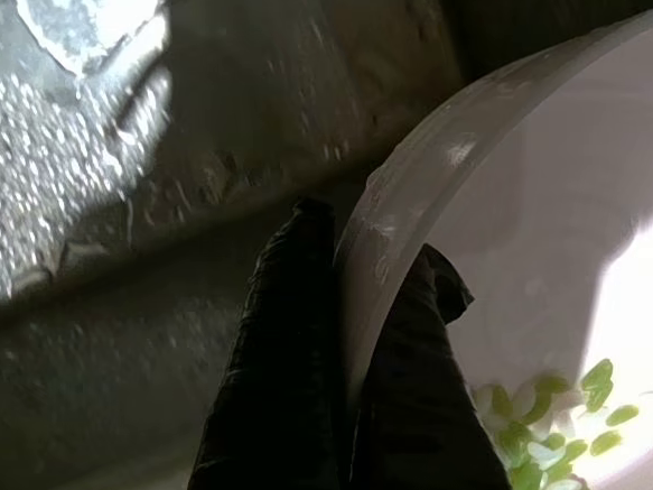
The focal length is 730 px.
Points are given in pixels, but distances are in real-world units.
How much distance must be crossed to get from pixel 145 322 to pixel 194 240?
0.057 m

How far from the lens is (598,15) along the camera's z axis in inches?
9.30

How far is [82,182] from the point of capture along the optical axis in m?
0.394

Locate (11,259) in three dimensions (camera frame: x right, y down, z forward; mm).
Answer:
(-179, 9, 403)

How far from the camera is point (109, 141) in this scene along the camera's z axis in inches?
15.30

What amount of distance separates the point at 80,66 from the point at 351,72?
0.460ft

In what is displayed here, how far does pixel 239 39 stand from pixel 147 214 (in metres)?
0.106

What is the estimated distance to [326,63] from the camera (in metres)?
0.387

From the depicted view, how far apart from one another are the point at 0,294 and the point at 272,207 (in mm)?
166

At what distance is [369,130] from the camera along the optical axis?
39.7 cm

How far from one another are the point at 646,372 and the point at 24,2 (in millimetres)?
331

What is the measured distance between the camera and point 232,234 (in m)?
0.406

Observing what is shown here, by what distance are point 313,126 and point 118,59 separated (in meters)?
0.107

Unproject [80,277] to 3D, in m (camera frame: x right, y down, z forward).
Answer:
(-0.141, 0.019, 0.409)

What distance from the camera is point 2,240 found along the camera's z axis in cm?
39.9

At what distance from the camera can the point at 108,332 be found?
414mm

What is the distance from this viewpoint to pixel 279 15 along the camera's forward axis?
0.379 m

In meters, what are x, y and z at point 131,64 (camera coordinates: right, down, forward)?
(-0.101, -0.093, 0.379)
